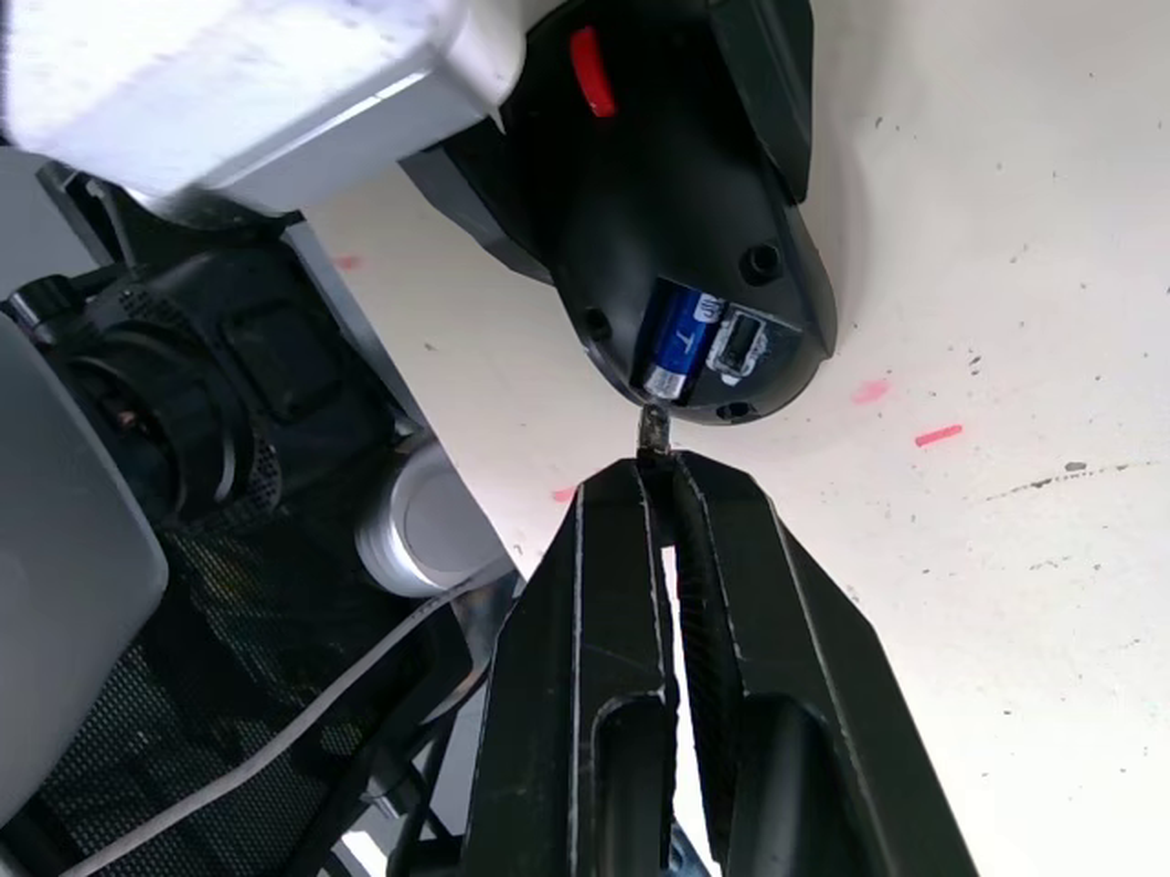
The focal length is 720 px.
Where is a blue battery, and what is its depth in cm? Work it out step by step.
Pixel: (691, 315)
Endpoints: (656, 335), (702, 353)
Size in pixels = sqrt((702 - 656)**2 + (353 - 335)**2) = 49 px
Real size ~ 1.1 cm
Depth = focal length * real size / size in pixels = 720 * 1.1 / 49 = 16.2 cm
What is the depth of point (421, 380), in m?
0.223
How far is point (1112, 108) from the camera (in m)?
0.140
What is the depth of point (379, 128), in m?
0.073
